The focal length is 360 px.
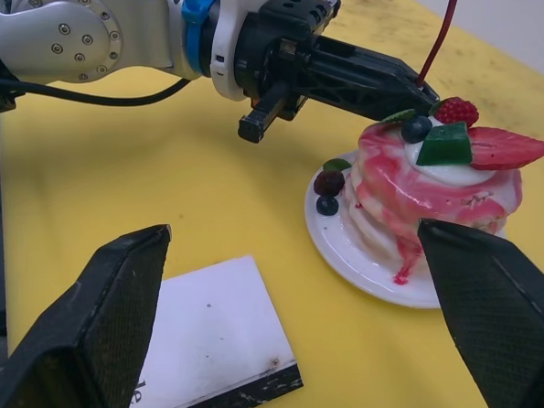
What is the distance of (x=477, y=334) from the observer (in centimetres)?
7.7

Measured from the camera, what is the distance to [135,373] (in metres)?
0.077

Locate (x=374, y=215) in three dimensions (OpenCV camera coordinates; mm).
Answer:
(54, 6, 190)

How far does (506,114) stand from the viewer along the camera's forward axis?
324 mm

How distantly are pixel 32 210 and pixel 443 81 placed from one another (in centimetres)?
37.3

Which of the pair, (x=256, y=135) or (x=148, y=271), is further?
(x=256, y=135)

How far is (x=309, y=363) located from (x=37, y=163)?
0.766 ft

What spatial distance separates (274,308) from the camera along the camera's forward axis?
20.0cm

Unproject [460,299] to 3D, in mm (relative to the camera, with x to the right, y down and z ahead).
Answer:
(44, 22, 83)

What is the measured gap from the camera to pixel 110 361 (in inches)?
2.53

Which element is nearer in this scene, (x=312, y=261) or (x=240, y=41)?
(x=240, y=41)

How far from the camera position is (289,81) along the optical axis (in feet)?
0.642

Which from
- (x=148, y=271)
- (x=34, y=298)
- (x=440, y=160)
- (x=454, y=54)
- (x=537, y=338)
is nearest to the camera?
(x=537, y=338)

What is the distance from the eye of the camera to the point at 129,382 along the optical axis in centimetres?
7.3

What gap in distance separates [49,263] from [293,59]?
0.183 metres

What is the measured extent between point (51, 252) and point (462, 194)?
22.9 cm

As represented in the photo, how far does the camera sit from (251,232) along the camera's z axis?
230 millimetres

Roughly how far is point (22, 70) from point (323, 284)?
0.693 feet

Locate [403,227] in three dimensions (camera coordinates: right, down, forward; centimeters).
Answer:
(6.6, 1.2, 18.0)

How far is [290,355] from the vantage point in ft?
0.592

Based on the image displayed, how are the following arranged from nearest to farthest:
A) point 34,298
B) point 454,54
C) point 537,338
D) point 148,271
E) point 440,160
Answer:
1. point 537,338
2. point 148,271
3. point 440,160
4. point 34,298
5. point 454,54

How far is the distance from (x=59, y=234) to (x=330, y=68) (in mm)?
191

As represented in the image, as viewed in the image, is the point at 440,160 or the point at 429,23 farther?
the point at 429,23
